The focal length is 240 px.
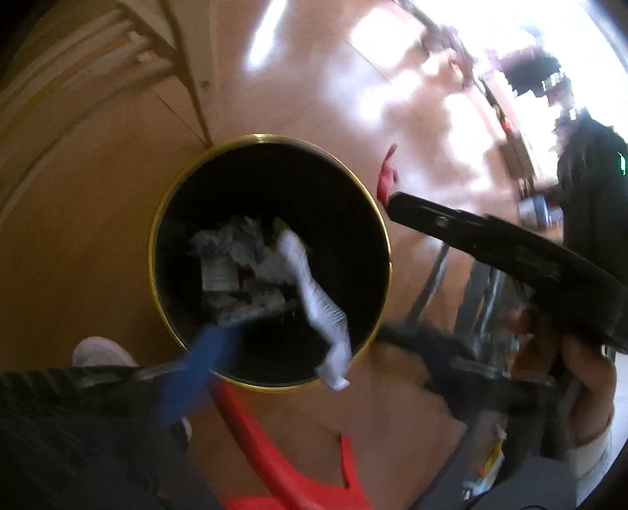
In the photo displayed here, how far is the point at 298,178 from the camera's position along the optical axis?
28.9 cm

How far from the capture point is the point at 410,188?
2.366 feet

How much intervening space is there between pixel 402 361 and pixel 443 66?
2.208 metres

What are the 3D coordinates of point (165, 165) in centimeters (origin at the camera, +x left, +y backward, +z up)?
(29.1, -38.3, 17.5)

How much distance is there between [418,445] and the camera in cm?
62.2

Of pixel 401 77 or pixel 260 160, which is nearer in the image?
pixel 260 160

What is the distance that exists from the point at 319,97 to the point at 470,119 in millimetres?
1364

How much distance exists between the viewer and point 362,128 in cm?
66.2

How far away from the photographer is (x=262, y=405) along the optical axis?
44.5cm

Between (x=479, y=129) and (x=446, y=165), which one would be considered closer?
(x=446, y=165)

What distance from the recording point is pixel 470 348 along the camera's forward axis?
0.367m

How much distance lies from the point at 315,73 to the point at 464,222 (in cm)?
77.3

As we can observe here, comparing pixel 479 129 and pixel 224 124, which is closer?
pixel 224 124

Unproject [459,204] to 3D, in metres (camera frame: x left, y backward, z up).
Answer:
(-0.596, -0.859, 0.211)

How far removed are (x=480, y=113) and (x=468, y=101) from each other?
21.1cm

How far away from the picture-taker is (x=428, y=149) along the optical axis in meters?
0.831

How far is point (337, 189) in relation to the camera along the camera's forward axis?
285 millimetres
